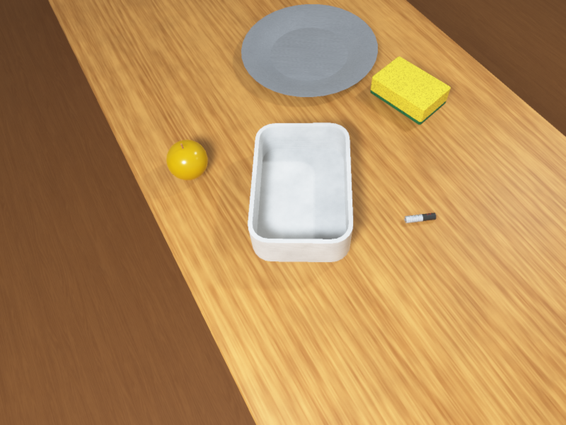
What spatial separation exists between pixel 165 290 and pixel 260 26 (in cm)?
86.9

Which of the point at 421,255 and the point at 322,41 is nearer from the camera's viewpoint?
the point at 421,255

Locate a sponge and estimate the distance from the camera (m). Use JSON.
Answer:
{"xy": [409, 90], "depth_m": 0.787}

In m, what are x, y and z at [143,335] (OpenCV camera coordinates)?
(-0.410, 0.360, 1.399)

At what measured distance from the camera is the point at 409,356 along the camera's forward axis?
603mm

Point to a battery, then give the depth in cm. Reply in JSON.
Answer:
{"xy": [420, 217], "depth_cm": 69.4}

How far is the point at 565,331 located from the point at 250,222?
1.412 feet

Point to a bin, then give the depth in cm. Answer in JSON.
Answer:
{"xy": [301, 193], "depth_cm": 73.6}

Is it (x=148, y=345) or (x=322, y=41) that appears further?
(x=148, y=345)

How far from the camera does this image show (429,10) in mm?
2077

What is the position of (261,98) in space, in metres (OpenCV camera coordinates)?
(-0.038, -0.203, 0.848)

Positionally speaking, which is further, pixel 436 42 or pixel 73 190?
pixel 73 190

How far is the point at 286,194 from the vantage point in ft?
2.415

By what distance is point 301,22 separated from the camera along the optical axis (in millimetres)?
936

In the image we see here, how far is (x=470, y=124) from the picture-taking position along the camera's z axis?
791mm

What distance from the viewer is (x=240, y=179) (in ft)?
2.490

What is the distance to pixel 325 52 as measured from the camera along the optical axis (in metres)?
0.894

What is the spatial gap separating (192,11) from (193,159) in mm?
428

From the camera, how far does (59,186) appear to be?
1.696 meters

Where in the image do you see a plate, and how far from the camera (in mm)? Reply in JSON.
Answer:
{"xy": [309, 50], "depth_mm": 899}

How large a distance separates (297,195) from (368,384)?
0.292 meters
